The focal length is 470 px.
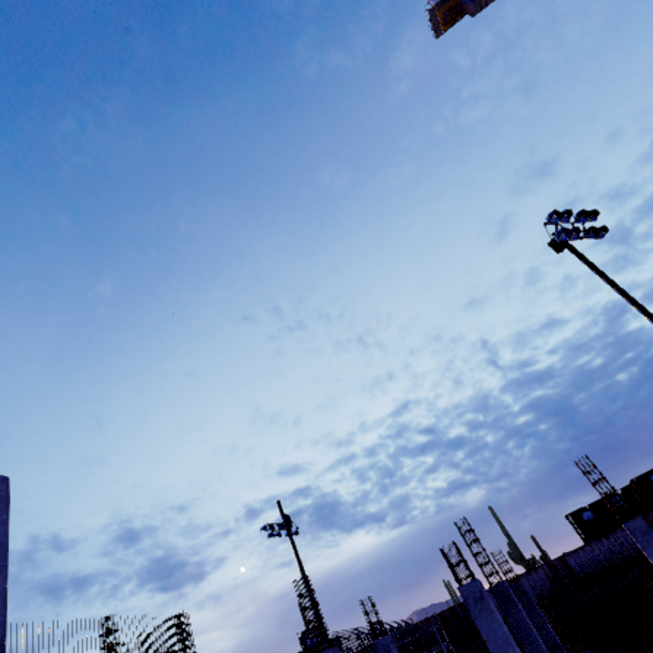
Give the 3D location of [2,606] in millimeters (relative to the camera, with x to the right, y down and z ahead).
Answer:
(-12523, 10756, 16236)

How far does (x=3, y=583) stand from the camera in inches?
660

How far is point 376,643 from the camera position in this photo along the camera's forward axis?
18263 millimetres

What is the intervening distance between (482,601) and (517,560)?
141 ft

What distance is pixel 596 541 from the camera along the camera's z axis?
39512 millimetres

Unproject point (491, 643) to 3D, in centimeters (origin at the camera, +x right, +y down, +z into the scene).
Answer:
(419, 839, 1278)

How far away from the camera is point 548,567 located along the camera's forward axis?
39.9 m

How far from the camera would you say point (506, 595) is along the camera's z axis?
17340 millimetres

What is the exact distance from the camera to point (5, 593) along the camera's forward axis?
16.6 m

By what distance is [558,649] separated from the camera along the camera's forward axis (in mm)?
20084

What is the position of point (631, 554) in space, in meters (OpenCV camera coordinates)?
(22.65, 17.43, 38.32)

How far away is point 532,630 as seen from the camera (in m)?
16.6

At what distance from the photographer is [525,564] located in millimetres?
50069
